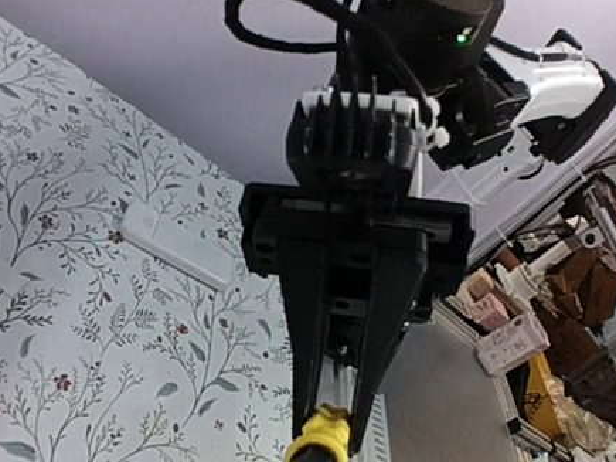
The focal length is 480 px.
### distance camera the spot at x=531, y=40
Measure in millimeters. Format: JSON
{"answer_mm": 651}

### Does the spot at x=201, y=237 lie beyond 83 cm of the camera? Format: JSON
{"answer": false}

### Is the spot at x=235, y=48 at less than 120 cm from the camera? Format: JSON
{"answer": true}

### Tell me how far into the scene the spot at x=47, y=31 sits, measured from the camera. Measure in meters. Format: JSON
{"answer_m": 0.633}

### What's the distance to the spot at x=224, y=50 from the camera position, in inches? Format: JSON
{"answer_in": 26.1}

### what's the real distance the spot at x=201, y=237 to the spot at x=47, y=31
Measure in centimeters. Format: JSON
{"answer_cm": 43.6}

